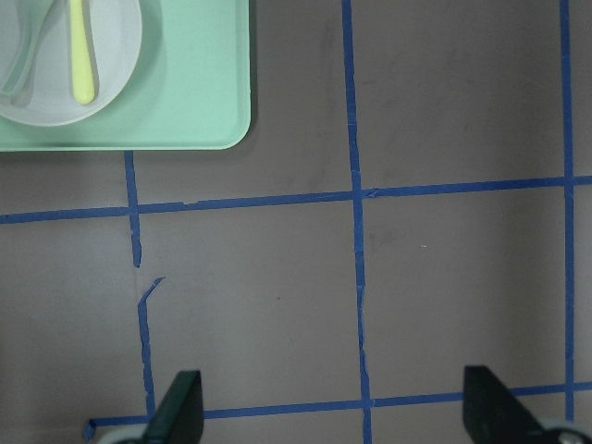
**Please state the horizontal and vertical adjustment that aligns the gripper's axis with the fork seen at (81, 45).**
The sideways and vertical offset from the gripper's axis to the fork seen at (81, 45) is 23.8 cm left and 21.1 cm up.

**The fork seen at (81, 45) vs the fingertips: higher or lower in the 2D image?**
In the 2D image, the fork seen at (81, 45) appears higher than the fingertips.

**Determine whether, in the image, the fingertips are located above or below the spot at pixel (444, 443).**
In the image, the fingertips are above the spot at pixel (444, 443).

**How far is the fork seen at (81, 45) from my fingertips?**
The separation between the fingertips and the fork seen at (81, 45) measures 44.0 cm.

